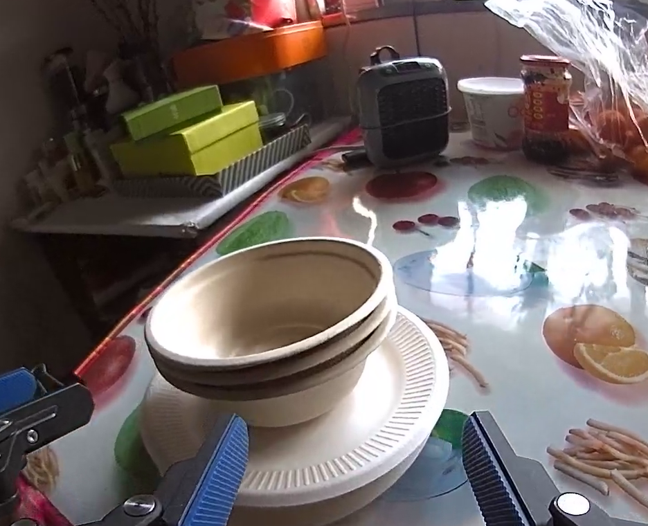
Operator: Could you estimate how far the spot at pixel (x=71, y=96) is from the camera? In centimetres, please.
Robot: 93.7 cm
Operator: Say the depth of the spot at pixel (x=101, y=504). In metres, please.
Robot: 0.205 m
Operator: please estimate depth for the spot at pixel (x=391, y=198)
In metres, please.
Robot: 0.458 m
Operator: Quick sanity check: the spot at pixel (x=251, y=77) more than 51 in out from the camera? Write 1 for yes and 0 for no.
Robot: 0
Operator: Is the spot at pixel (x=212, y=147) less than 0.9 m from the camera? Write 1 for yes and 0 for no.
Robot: 1
